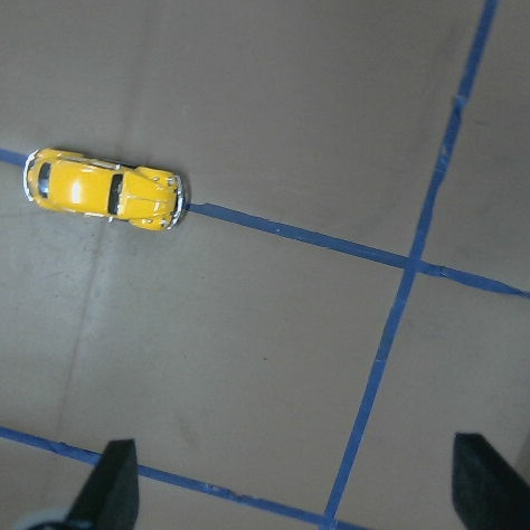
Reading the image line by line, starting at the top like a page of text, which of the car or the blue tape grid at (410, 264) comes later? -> The blue tape grid
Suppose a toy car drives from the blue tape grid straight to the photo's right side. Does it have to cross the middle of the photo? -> No
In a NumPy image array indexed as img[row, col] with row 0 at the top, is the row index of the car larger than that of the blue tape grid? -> No
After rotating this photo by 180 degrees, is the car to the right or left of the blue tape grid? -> Right
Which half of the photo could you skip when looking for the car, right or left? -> Right
